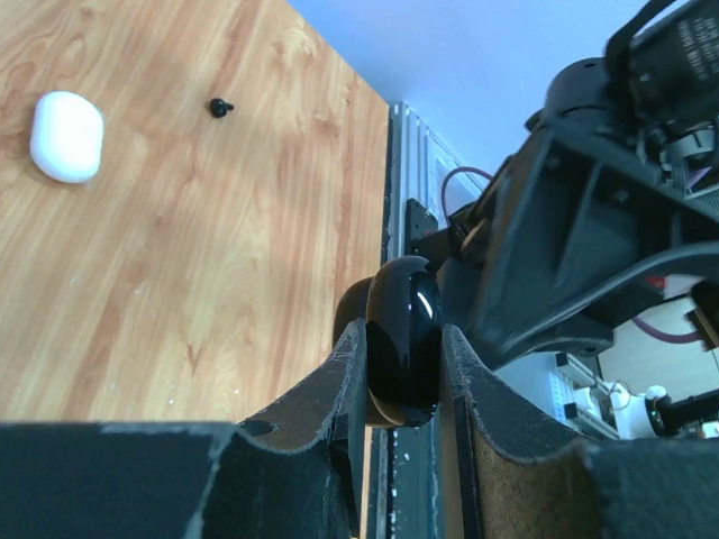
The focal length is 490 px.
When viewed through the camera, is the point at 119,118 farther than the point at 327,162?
No

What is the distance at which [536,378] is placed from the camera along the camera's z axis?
33.63 inches

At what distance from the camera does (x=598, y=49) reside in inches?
28.38

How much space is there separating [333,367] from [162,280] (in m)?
0.31

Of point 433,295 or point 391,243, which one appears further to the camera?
point 391,243

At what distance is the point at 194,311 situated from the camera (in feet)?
1.30

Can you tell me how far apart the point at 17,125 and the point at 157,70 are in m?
0.14

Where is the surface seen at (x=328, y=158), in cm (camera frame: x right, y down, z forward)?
(-3.6, -13.5, 60.3)

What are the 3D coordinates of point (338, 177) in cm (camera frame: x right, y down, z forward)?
(-2.4, -11.2, 60.6)

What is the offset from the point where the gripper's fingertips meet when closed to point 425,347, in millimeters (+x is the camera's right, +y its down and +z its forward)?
(4, 3, -11)

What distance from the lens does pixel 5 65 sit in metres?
0.35

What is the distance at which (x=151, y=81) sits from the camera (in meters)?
0.44

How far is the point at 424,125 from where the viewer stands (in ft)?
2.83

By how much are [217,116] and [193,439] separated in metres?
0.49

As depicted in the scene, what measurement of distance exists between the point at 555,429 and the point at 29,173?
37.5 cm

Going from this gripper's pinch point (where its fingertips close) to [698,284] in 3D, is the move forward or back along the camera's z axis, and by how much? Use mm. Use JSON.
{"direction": "forward", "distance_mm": 75}

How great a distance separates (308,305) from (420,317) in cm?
35.7

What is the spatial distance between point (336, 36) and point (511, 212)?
2.200ft

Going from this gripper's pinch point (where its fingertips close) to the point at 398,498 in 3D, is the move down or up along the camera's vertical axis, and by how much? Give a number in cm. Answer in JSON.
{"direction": "down", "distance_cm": 21.3}

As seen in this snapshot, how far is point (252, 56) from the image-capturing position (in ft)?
1.84

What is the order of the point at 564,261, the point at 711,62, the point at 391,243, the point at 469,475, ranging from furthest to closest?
the point at 391,243
the point at 711,62
the point at 564,261
the point at 469,475

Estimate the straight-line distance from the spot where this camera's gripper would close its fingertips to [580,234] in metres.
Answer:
0.07

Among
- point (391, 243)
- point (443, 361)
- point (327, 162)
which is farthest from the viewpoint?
point (391, 243)

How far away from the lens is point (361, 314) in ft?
0.56

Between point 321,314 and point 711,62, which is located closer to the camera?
point 711,62

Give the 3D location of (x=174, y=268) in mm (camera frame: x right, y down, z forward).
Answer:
(-143, 0, 395)

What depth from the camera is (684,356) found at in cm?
345.4
